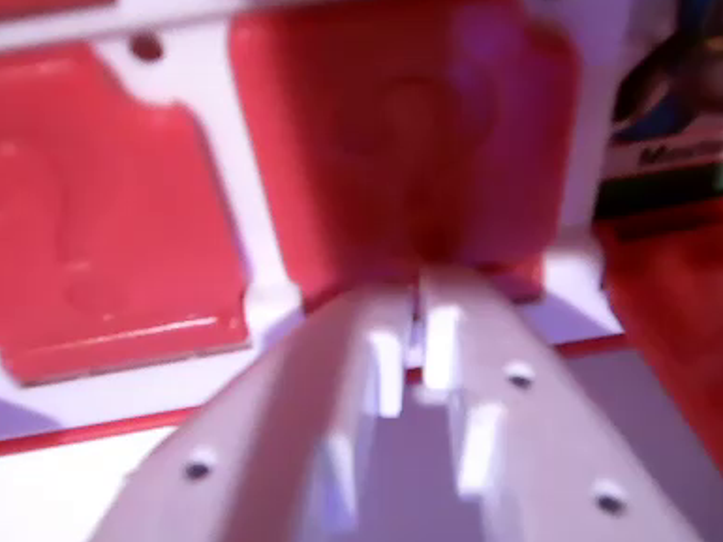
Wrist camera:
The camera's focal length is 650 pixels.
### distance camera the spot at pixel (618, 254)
7.0 centimetres

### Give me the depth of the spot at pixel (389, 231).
6.4 centimetres

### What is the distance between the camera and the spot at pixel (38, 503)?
9.2 centimetres

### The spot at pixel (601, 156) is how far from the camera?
6.2 centimetres

